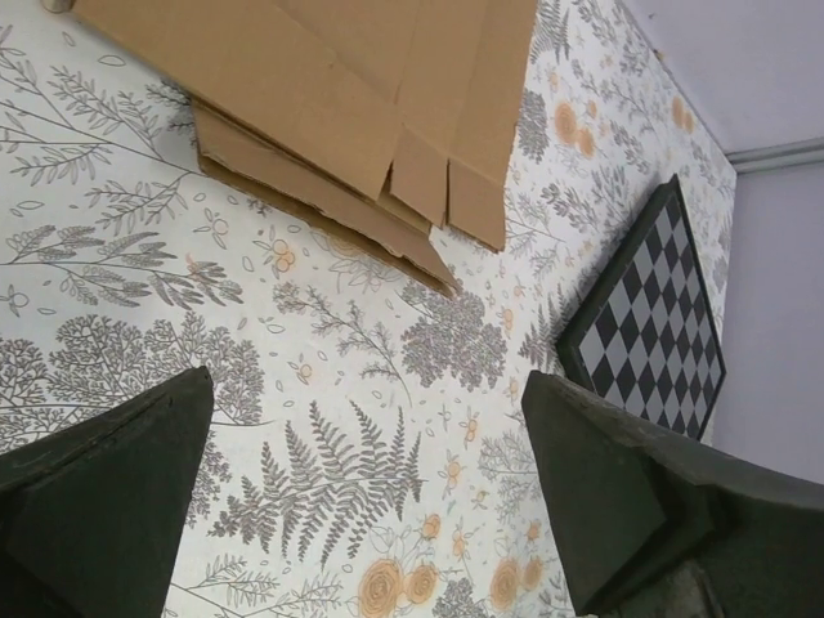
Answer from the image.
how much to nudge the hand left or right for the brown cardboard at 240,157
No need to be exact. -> 6 cm left, roughly.
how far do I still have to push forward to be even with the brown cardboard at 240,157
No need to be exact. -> Around 14 cm forward.
